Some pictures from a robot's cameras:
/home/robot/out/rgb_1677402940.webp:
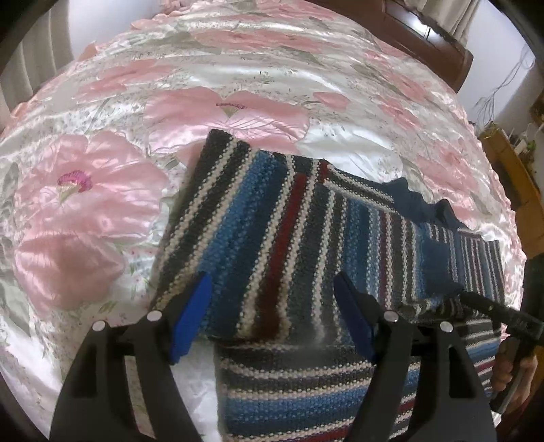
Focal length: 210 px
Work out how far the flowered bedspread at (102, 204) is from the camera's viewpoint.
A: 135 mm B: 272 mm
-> A: 135 mm
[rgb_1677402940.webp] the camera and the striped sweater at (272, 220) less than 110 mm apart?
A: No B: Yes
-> A: No
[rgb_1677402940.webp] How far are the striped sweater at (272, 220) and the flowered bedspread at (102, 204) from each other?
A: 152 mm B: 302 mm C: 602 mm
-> A: 152 mm
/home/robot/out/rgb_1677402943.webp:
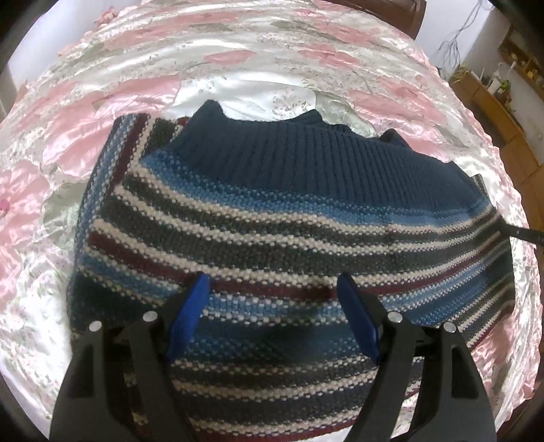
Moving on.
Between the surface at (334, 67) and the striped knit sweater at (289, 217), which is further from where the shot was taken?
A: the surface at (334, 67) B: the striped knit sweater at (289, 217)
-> A: the surface at (334, 67)
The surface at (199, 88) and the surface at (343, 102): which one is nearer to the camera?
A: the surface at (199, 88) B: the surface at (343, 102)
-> A: the surface at (199, 88)
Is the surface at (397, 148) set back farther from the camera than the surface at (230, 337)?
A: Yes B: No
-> A: Yes
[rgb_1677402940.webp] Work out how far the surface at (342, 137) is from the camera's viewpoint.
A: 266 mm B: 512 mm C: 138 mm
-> A: 266 mm
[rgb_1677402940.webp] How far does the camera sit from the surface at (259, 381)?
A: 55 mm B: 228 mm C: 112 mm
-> C: 112 mm
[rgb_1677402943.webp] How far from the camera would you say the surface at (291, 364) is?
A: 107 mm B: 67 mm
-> A: 107 mm
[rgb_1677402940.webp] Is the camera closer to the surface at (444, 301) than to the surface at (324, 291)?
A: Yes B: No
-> B: No
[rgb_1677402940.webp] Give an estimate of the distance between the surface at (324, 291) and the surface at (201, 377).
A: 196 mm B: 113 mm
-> B: 113 mm
